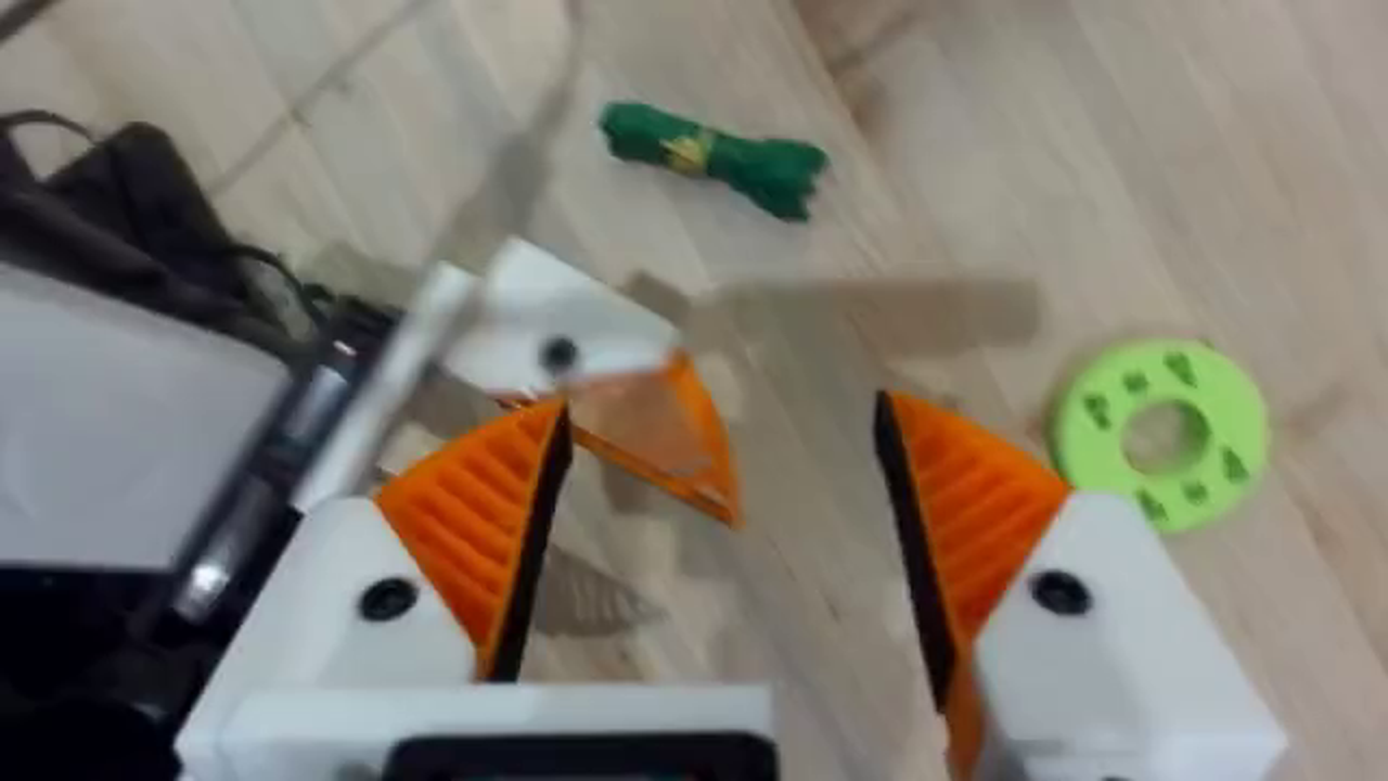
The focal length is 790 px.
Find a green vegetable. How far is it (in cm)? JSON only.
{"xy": [714, 152], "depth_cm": 34.8}
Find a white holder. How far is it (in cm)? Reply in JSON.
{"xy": [554, 326], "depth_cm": 21.0}
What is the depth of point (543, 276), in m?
0.210
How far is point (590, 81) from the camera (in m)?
0.371
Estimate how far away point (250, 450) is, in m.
0.193
